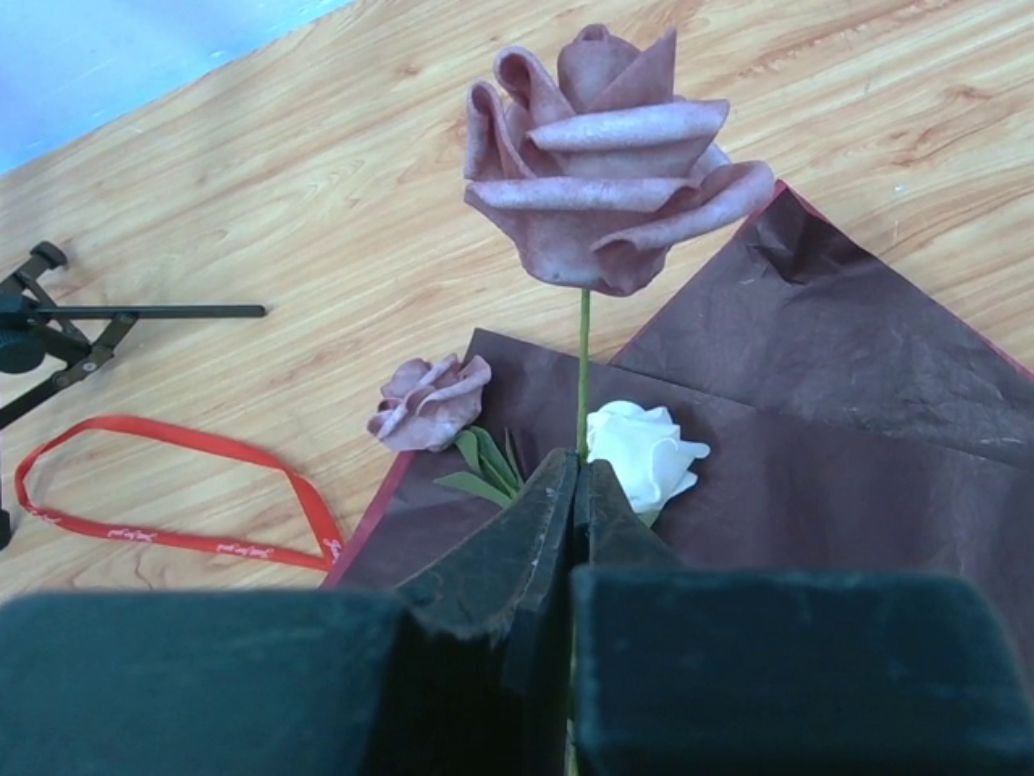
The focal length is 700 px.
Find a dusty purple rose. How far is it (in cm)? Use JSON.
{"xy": [601, 177], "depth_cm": 10.5}
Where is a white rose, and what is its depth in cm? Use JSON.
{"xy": [635, 440], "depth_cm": 26.1}
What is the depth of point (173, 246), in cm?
41.9
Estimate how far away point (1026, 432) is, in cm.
24.1
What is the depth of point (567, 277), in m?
0.112
